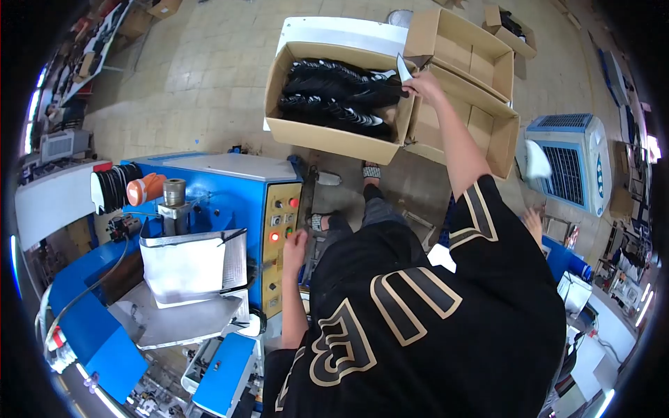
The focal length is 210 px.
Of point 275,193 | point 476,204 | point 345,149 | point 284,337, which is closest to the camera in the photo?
point 476,204

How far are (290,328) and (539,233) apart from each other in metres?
0.930

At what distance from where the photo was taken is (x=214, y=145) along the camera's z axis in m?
1.665

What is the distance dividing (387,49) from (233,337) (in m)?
1.856

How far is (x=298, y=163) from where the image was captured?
1.557 metres

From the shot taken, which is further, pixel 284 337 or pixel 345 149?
pixel 345 149

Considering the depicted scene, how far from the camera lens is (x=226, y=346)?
111.3 cm

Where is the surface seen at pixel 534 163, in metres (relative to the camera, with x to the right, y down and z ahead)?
(0.738, -0.190, 0.533)

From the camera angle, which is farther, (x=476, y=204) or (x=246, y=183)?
(x=246, y=183)

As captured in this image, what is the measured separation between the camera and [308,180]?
1600mm

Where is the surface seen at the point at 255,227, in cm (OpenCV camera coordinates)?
(-32.3, 5.5, 78.9)

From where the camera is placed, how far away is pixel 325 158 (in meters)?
1.455

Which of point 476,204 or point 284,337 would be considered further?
point 284,337

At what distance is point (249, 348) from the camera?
116.0cm

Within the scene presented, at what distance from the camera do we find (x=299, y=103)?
2.190 ft

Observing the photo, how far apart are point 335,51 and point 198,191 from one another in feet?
2.582

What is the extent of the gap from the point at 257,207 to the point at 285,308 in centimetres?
42.0

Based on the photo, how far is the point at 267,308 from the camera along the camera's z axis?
38.31 inches

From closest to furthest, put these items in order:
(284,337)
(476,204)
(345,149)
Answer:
(476,204), (284,337), (345,149)

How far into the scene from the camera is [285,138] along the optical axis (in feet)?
2.246

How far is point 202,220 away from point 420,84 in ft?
3.010

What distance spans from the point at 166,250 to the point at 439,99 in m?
0.793

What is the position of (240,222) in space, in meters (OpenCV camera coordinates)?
(-0.384, 0.035, 0.780)
